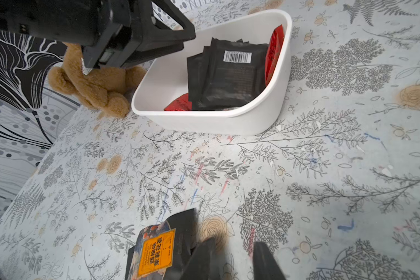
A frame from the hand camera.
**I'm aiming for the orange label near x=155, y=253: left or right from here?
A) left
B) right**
A

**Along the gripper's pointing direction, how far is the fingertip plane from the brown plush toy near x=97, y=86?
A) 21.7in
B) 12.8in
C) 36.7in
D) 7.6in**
B

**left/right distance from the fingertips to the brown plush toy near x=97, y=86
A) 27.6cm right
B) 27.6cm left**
B

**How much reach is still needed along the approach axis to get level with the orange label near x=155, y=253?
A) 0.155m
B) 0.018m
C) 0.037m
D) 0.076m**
D

